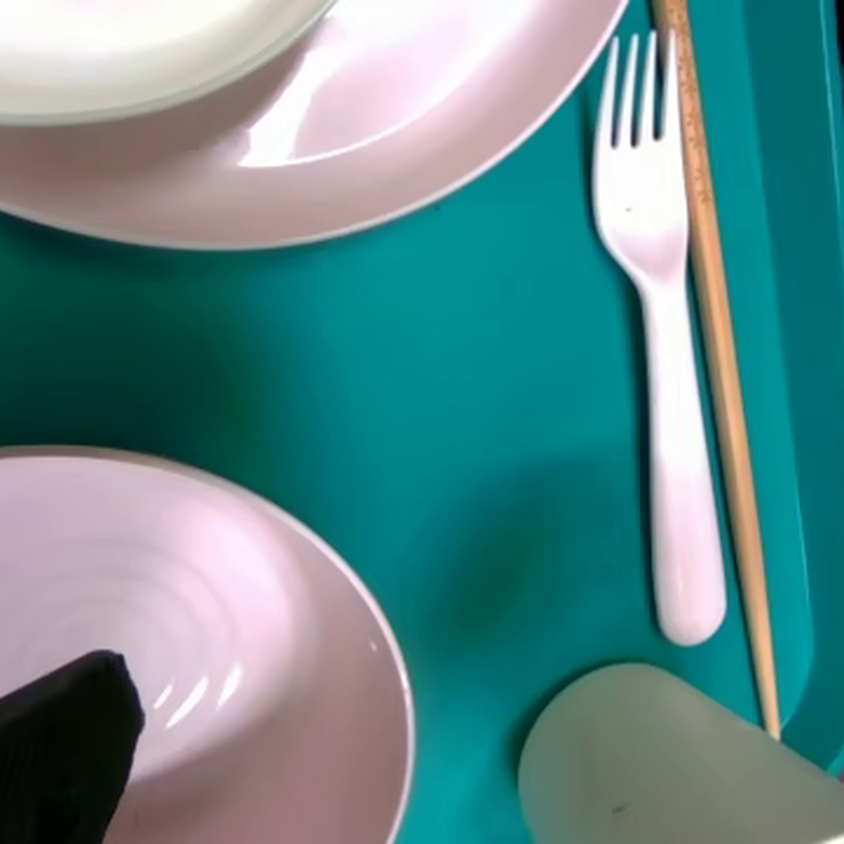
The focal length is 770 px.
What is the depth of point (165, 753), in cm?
17.4
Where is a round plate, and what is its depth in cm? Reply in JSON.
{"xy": [362, 127], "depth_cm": 15.8}
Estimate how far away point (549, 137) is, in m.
0.180
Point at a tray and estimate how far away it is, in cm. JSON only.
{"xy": [388, 371], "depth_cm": 17.9}
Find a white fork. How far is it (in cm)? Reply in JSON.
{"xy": [636, 160], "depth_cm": 18.3}
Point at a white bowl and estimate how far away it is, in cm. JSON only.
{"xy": [17, 62], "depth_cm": 13.5}
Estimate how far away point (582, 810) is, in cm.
17.2
